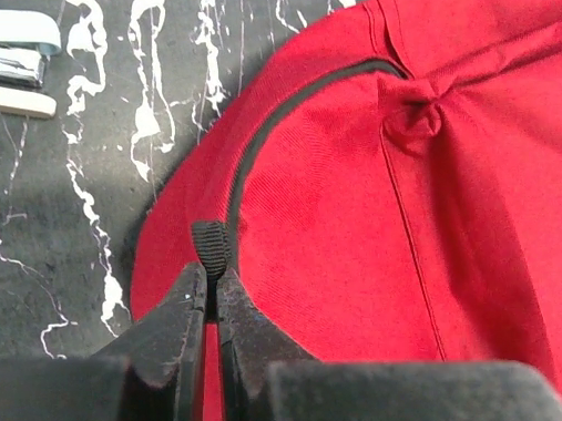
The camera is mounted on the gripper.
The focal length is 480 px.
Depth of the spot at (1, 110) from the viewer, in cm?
Approximately 25.2 centimetres.
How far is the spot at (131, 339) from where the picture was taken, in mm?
The spot at (131, 339) sits about 83 millimetres away.
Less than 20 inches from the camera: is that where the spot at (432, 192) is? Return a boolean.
True
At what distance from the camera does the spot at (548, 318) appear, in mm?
It's 314 millimetres away.
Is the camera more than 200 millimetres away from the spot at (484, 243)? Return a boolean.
True
